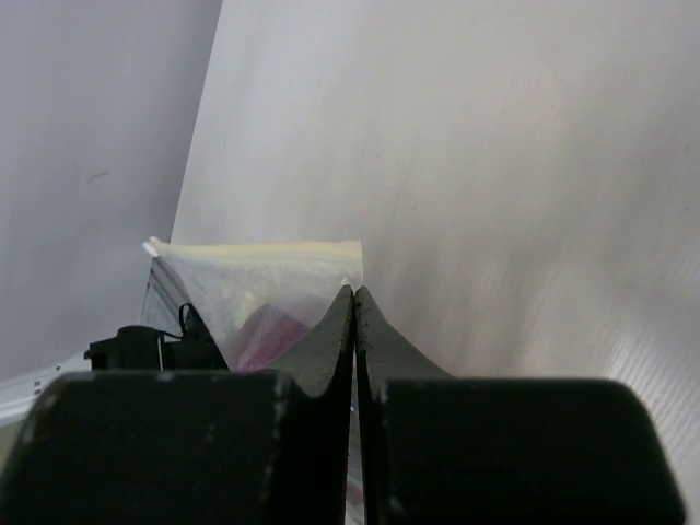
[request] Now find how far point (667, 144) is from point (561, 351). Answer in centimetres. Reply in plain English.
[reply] approx 13.1cm
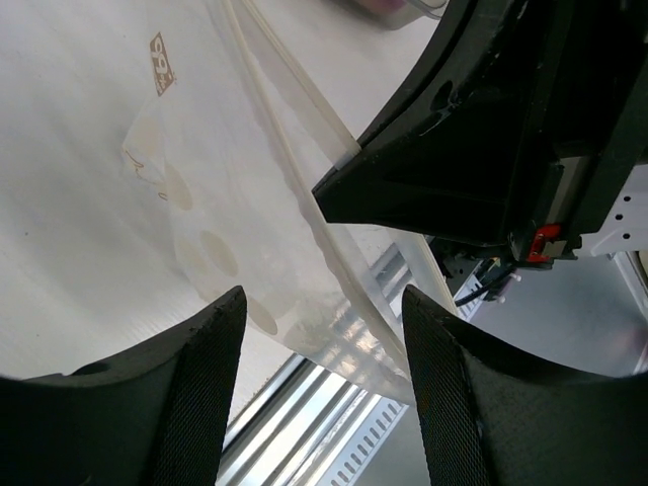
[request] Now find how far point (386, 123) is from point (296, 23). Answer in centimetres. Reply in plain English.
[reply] approx 33.5cm
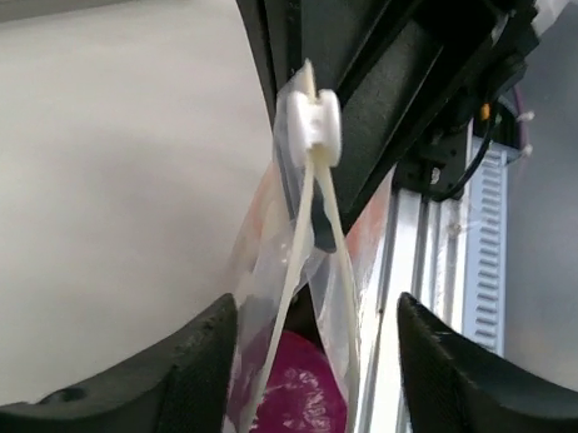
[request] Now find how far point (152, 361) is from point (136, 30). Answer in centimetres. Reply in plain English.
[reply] approx 45.9cm
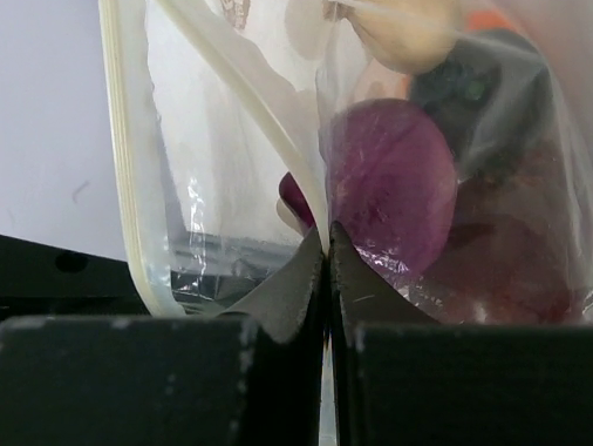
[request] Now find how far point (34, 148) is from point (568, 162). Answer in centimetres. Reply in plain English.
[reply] approx 65.9cm
